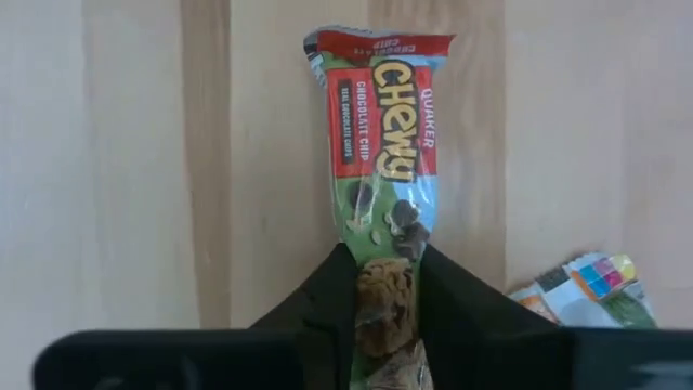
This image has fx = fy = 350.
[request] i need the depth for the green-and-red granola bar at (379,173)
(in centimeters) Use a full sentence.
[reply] The green-and-red granola bar at (379,173) has a depth from the camera of 9.1 centimeters.
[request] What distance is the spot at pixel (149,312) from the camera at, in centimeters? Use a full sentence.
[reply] The spot at pixel (149,312) is at a depth of 10.5 centimeters.
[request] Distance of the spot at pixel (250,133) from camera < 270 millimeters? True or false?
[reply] True.
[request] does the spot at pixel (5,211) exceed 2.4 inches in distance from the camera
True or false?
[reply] True.
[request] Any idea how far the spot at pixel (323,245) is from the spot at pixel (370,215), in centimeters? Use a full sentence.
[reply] Measured point to point, the spot at pixel (323,245) and the spot at pixel (370,215) are 2.5 centimeters apart.
